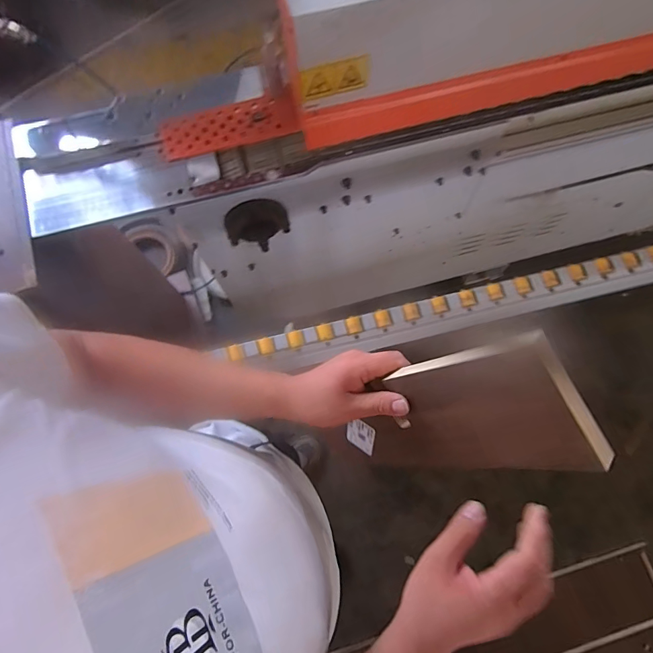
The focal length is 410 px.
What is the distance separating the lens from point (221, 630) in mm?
235

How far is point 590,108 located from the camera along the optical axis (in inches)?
33.29

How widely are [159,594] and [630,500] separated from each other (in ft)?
5.212

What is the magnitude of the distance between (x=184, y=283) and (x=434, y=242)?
98.6 centimetres

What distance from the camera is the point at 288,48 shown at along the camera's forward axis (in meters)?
0.605

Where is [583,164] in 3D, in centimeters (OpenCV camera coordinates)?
(61.5, -38.1, 100.4)

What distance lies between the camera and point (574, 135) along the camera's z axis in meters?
0.907

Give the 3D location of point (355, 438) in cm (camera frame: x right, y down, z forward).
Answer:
(3.8, 14.6, 52.0)

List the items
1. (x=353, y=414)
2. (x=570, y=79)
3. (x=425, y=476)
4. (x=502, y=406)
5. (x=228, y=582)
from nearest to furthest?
(x=228, y=582)
(x=502, y=406)
(x=353, y=414)
(x=570, y=79)
(x=425, y=476)

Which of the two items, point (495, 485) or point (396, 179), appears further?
point (495, 485)

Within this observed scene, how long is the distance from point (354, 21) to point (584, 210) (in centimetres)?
99.5

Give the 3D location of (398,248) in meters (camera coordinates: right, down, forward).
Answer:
(0.207, -0.213, 1.183)

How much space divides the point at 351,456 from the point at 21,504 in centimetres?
127.2

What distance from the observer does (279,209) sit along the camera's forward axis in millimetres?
869

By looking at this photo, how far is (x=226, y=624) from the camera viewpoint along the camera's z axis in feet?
0.792

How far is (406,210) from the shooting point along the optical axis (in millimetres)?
1013

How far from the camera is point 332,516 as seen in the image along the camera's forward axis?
1336 mm

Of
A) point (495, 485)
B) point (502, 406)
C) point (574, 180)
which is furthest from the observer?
point (495, 485)

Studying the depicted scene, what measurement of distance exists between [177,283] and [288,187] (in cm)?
98.2

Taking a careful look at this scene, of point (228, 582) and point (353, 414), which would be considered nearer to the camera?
point (228, 582)

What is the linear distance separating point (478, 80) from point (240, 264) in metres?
0.627

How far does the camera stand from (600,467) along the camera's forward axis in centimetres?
29.2

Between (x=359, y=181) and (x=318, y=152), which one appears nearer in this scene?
(x=318, y=152)
